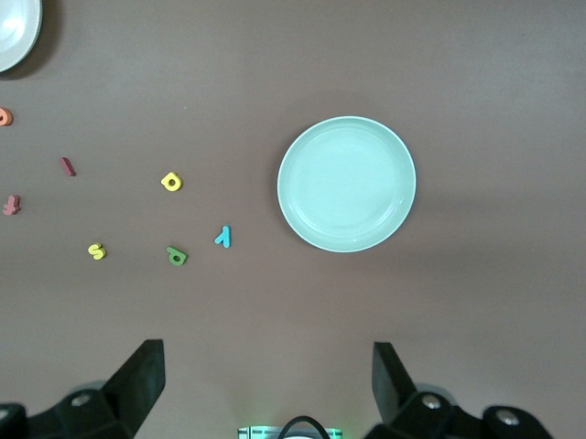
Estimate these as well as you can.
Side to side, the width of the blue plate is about 19.7 centimetres.
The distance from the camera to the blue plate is 52.5 centimetres.
